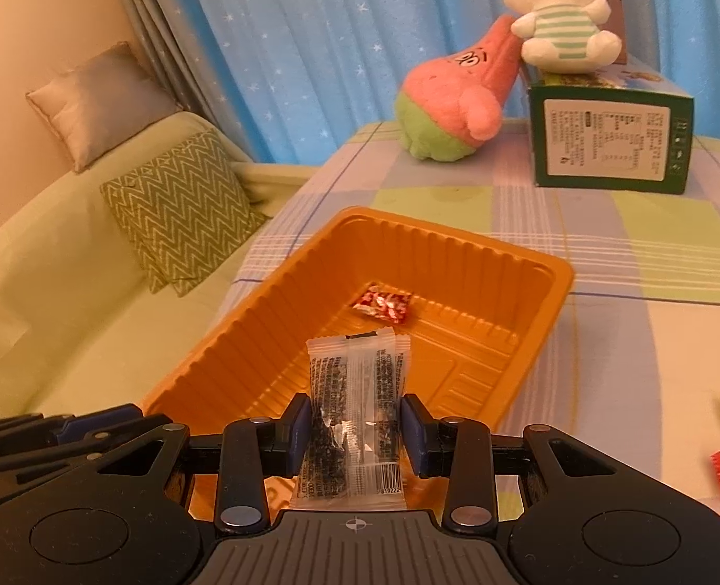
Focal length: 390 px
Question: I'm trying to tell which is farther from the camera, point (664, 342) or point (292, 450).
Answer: point (664, 342)

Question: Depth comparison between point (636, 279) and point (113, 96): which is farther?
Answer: point (113, 96)

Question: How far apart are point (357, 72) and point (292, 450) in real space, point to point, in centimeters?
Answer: 100.3 centimetres

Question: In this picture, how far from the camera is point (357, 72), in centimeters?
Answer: 89.3 centimetres

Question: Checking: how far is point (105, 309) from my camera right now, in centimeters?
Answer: 106.0 centimetres

